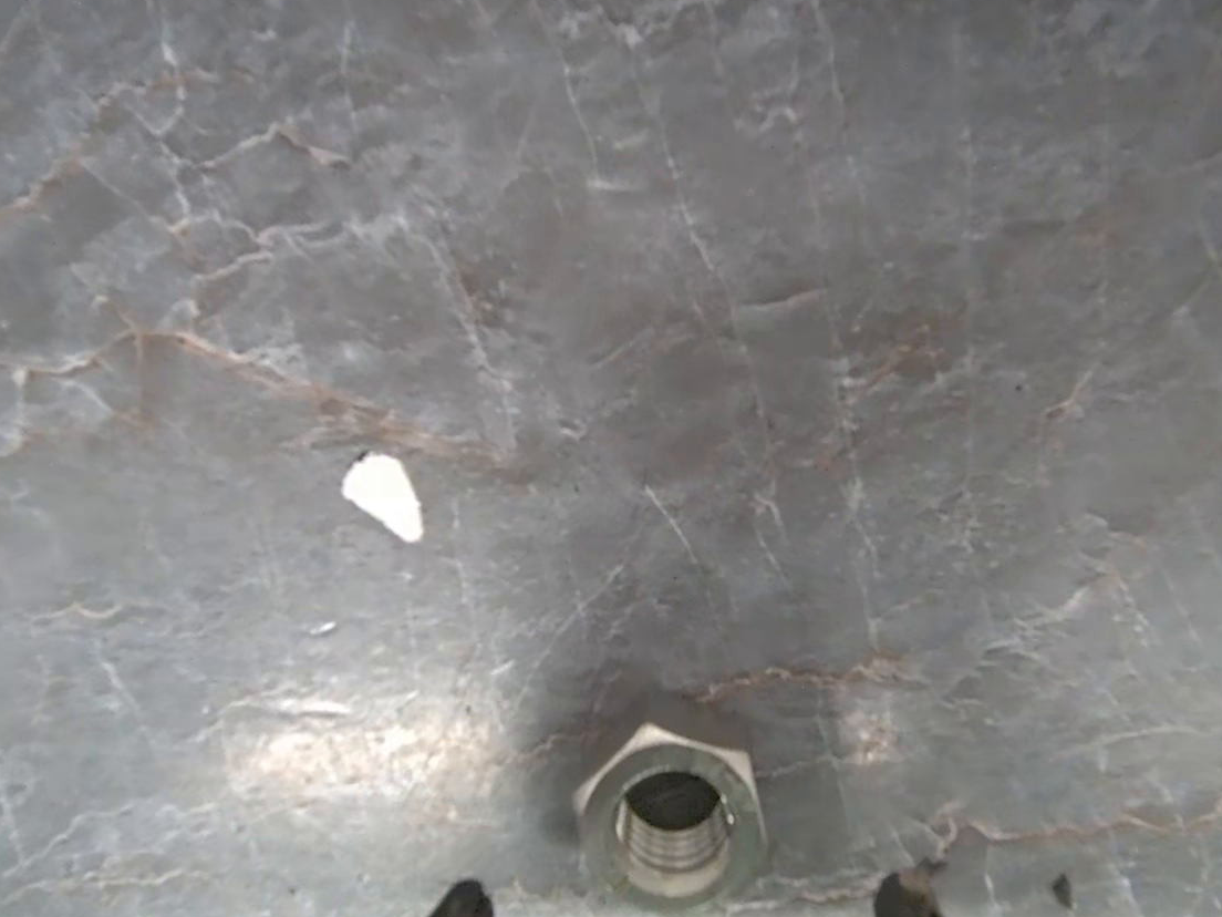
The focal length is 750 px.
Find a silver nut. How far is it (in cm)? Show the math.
Position in the image: (669, 807)
Edge pixels: (580, 832), (758, 796)
Span in pixels = sqrt((758 - 580)**2 + (832 - 796)**2) = 182 px
Physical span ~ 2.5 cm
Distance from the camera = focal length * physical span / span in pixels = 750 * 2.5 / 182 = 10.3 cm
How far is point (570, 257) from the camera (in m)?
0.097
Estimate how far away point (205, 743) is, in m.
0.108
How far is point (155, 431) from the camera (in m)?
0.100
